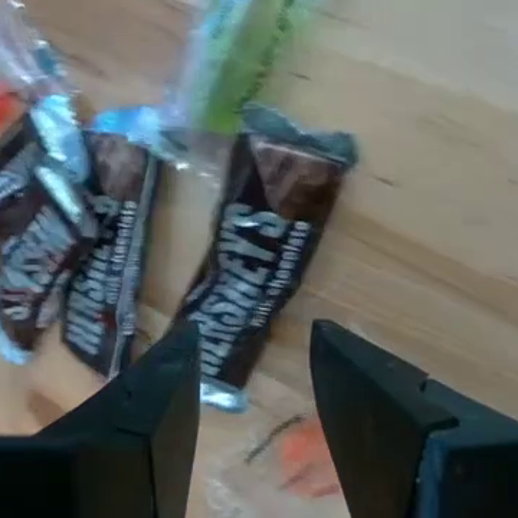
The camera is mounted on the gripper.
### Is the dark brown wrapper at (17, 302) located at the right of the gripper, in this picture?
No

### how far forward along the tool axis is the dark brown candy at (289, 164) relative to the finger tips
Round it.
Approx. 0.02 metres

### which direction should the robot hand go, and how much, to face the dark brown candy at (289, 164) straight on
Round it.
0.01 metres to the right, then 0.04 metres up

### Ignoring left-right and up-down, how far ahead of the fingers along the tool axis is the dark brown wrapper at (17, 302)? Round it.
Approx. 0.05 metres

